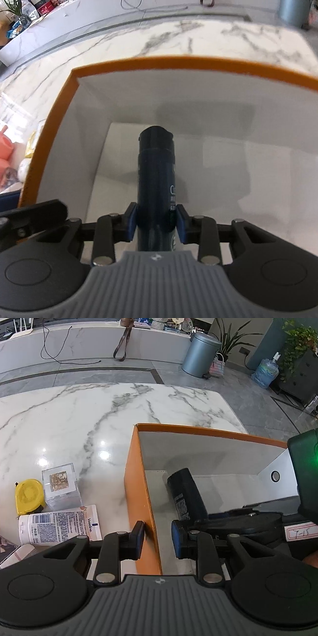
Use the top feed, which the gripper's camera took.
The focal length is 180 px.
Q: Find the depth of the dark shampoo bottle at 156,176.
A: 13.4 centimetres
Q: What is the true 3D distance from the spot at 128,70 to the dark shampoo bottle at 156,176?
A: 8.6 centimetres
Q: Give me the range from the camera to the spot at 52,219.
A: 9.1 centimetres
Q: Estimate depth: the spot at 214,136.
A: 20.4 centimetres
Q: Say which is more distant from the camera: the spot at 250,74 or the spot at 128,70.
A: The spot at 128,70
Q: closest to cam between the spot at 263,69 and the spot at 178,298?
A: The spot at 178,298
